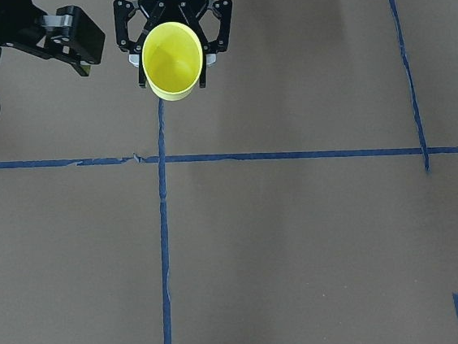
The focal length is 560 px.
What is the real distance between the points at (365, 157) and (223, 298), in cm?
29.7
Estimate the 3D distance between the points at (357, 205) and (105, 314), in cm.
38.6
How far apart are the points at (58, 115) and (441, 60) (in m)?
0.624
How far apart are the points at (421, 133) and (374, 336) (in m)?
0.309
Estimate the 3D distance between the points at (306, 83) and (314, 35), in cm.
9.2
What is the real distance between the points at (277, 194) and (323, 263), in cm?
11.4
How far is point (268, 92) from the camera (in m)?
0.888
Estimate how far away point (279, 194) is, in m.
0.819
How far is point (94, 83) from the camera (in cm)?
87.8
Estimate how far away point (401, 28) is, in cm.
95.1
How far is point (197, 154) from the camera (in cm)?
84.2
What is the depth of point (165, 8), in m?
0.661
